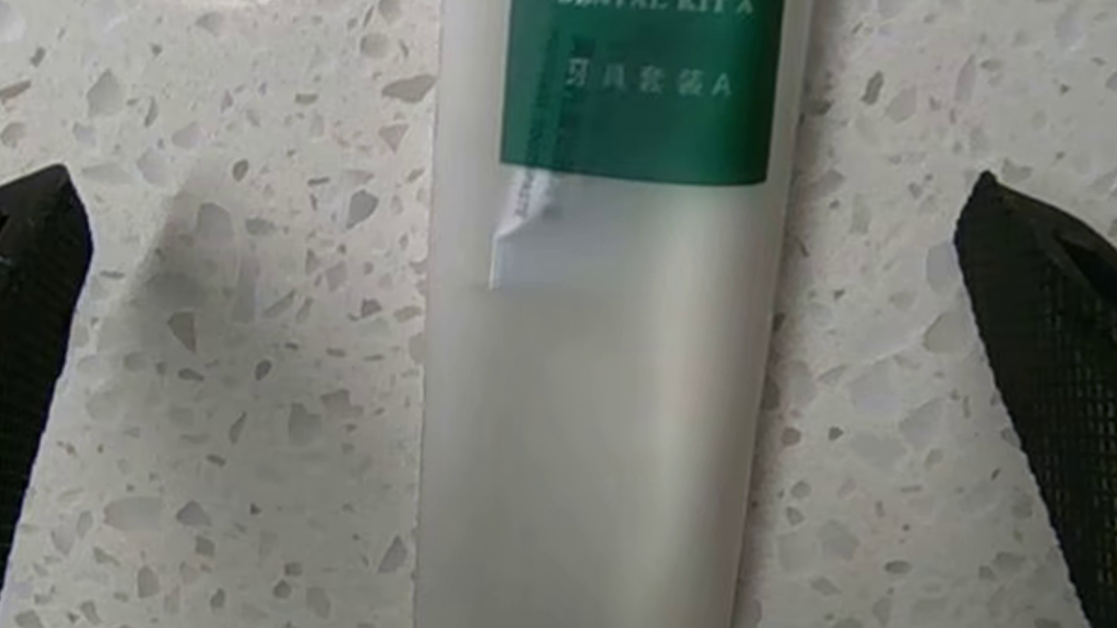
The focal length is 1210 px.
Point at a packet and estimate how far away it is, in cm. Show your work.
Position in the image: (610, 432)
Endpoints: (431, 235), (783, 249)
Apparent size = sqrt((783 - 431)^2 + (249 - 235)^2) = 352 px
Actual size ≈ 3.7 cm
Depth = focal length * actual size / apparent size = 1210 * 3.7 / 352 = 12.7 cm
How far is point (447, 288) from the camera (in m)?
0.131
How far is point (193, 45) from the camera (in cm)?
13.2
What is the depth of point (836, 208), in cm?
13.1
